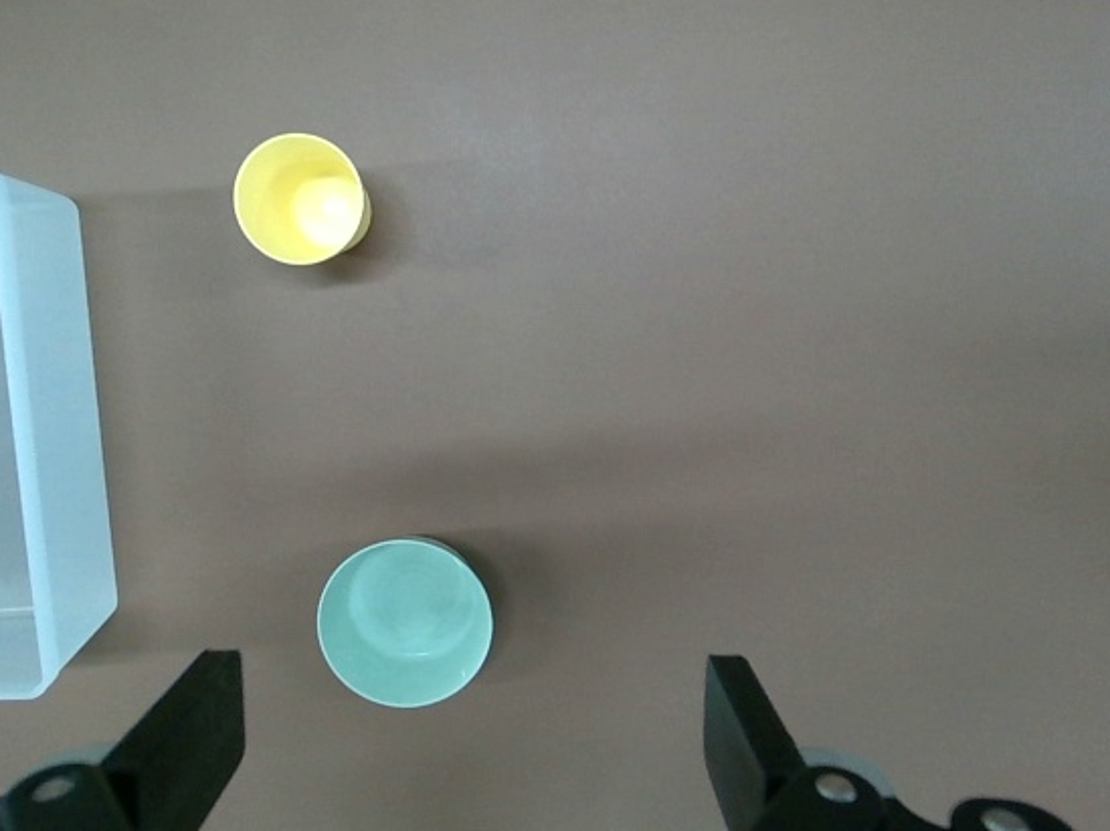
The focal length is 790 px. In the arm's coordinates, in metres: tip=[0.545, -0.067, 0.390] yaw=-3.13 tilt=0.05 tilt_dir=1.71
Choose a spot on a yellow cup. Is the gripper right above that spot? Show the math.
Yellow cup: pixel (304, 211)
Spot straight below the gripper: (510, 379)
Offset right in the image ≈ -0.139 m
Offset up in the image ≈ 0.121 m
Image right, in the arm's axes = (cos(yaw), sin(yaw)) = (cos(-3.13), sin(-3.13)) = (-1.000, -0.012)
Image up, in the arm's axes = (-sin(yaw), cos(yaw)) = (0.012, -1.000)
Move = offset right × image right + offset up × image up = -0.139 × (-1.000, -0.012) + 0.121 × (0.012, -1.000) = (0.140, -0.119) m
Goal = tip + move = (0.545, -0.067) + (0.140, -0.119) = (0.685, -0.186) m
Distance to move = √(0.140² + (-0.119)²) = 0.184 m
Lined up (within 0.02 m)? 0.184 ≥ 0.02, so no
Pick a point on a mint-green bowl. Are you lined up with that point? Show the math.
Mint-green bowl: pixel (407, 625)
Spot straight below the gripper: (510, 379)
Offset right in the image ≈ -0.079 m
Offset up in the image ≈ -0.182 m
Image right, in the arm's axes = (cos(yaw), sin(yaw)) = (cos(-3.13), sin(-3.13)) = (-1.000, -0.012)
Image up, in the arm's axes = (-sin(yaw), cos(yaw)) = (0.012, -1.000)
Move = offset right × image right + offset up × image up = -0.079 × (-1.000, -0.012) + (-0.182) × (0.012, -1.000) = (0.077, 0.183) m
Goal = tip + move = (0.545, -0.067) + (0.077, 0.183) = (0.622, 0.116) m
Distance to move = √(0.077² + 0.183²) = 0.199 m
Lined up (within 0.02 m)? 0.199 ≥ 0.02, so no
